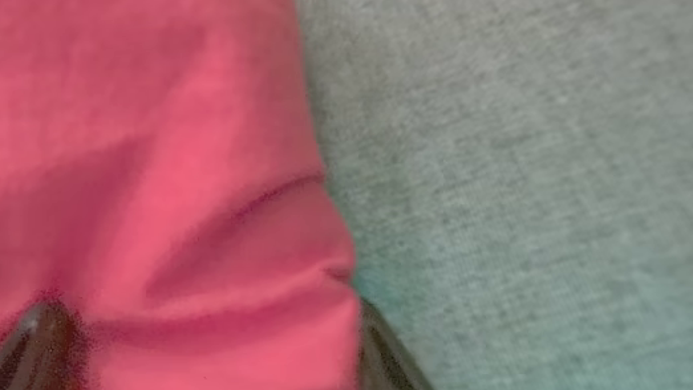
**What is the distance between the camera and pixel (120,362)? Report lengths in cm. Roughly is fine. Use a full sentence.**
In this image, the depth of pixel (120,362) is roughly 9 cm.

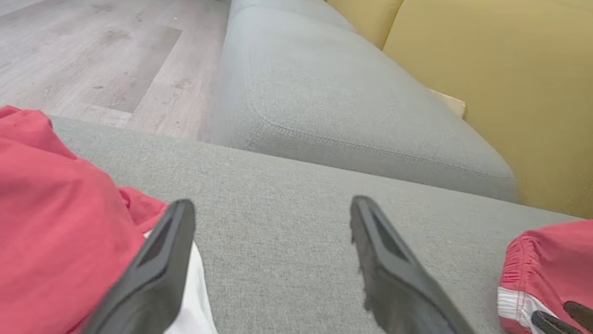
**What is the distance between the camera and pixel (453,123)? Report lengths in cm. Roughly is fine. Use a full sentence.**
In this image, the depth of pixel (453,123) is roughly 87 cm.

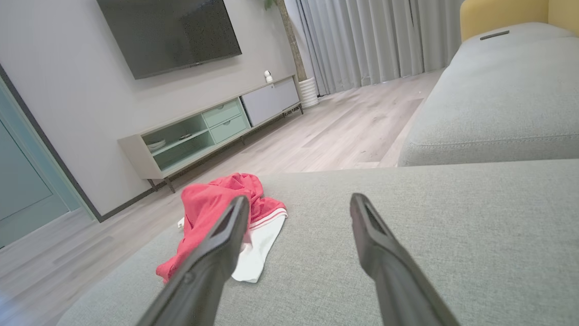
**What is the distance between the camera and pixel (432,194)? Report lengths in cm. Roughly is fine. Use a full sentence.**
In this image, the depth of pixel (432,194) is roughly 30 cm.

